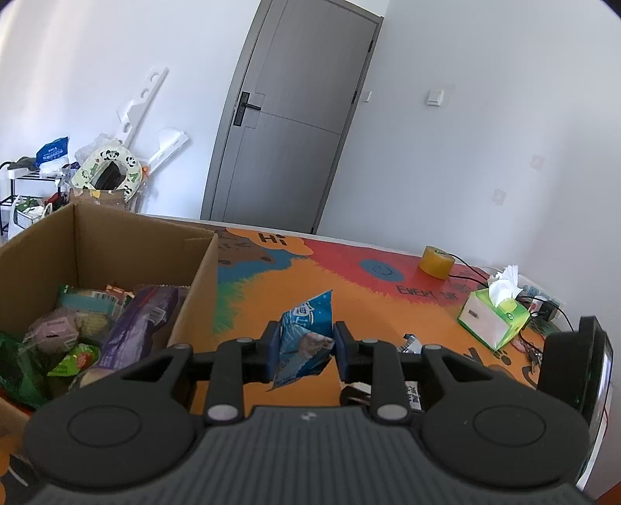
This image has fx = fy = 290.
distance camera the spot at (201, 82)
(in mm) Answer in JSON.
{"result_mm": 1438}
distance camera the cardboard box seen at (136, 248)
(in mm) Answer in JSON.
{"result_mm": 224}
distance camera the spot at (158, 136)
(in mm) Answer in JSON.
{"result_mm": 1494}
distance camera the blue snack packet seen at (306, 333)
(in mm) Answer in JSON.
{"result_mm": 138}
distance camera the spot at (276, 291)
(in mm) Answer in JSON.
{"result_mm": 376}
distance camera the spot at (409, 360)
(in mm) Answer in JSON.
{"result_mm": 99}
